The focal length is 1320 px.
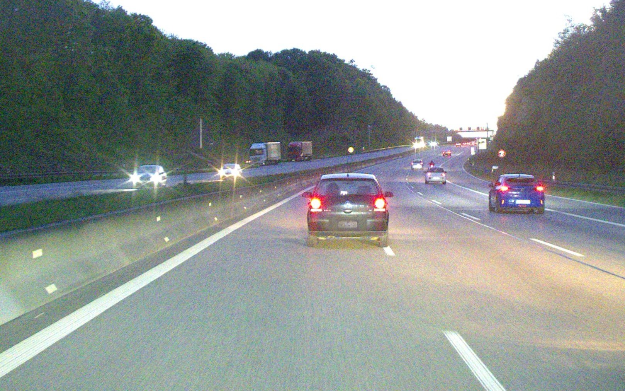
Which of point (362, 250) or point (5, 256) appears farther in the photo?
point (362, 250)

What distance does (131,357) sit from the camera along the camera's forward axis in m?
10.7

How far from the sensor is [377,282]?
58.3 feet

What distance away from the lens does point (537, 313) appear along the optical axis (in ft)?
47.0

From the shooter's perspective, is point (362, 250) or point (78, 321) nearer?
point (78, 321)

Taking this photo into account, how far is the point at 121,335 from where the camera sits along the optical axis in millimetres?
11908

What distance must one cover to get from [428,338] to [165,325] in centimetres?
261

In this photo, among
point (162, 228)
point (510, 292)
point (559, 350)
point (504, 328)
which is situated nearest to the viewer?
point (559, 350)

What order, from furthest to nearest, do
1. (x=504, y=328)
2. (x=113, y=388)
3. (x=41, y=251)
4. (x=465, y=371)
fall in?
(x=41, y=251)
(x=504, y=328)
(x=465, y=371)
(x=113, y=388)

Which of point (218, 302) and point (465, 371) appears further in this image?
point (218, 302)

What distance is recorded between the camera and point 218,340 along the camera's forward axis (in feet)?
38.5

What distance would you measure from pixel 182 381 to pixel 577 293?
8322 mm

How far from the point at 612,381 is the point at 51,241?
7.60 metres

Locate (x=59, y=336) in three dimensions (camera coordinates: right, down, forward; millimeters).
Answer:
(-2260, 1247, 11844)

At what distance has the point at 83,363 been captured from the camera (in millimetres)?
10184

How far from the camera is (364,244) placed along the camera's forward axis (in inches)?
1044

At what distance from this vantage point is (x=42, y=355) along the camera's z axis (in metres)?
10.6

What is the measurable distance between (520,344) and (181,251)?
12446mm

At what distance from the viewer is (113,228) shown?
19.4 m

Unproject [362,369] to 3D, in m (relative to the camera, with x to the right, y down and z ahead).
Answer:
(0.38, 1.33, 10.17)

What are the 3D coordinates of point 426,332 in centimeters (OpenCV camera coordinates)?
(107, 127, 1240)

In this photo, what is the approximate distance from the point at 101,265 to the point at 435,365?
845cm

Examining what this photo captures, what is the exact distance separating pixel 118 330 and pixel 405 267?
8.94 meters
